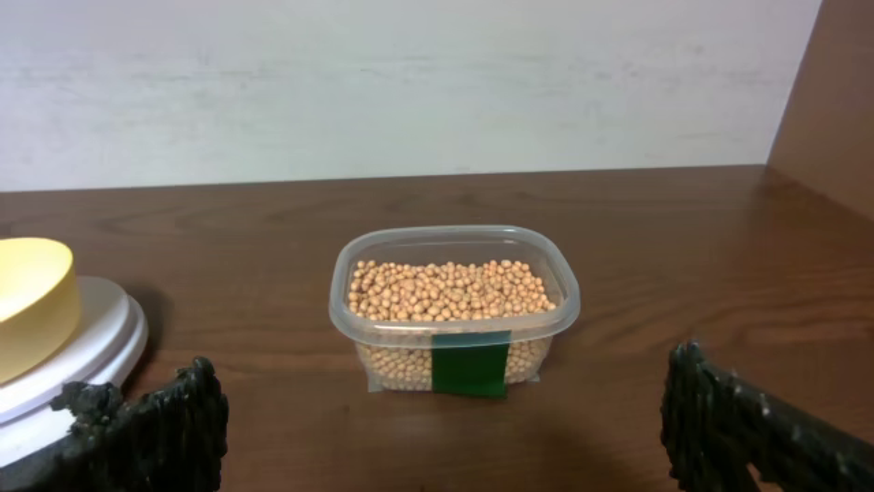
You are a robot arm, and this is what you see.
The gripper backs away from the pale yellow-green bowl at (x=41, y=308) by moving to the right.
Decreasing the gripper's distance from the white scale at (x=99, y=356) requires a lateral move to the left.
